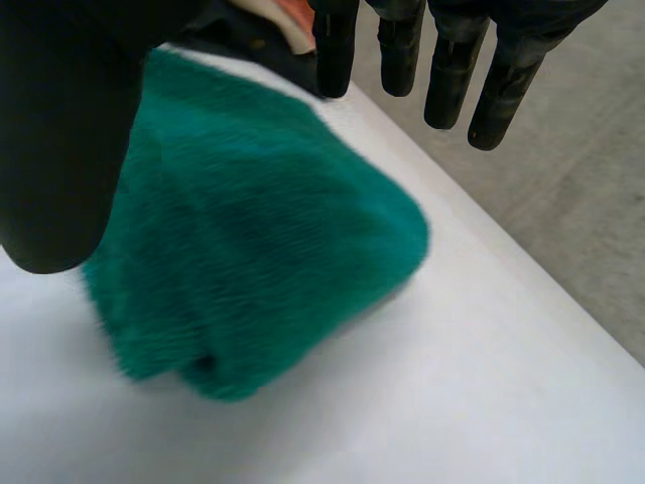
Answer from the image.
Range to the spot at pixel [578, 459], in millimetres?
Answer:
254 mm.
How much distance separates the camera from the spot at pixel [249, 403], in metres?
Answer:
0.153 m.
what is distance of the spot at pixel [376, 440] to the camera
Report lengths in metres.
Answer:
0.174 m.
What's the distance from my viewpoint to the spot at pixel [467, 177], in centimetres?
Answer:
68.9 cm.
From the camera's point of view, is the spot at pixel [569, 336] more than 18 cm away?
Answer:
Yes.
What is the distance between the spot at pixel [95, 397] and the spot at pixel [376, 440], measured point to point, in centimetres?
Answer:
11.5 cm.
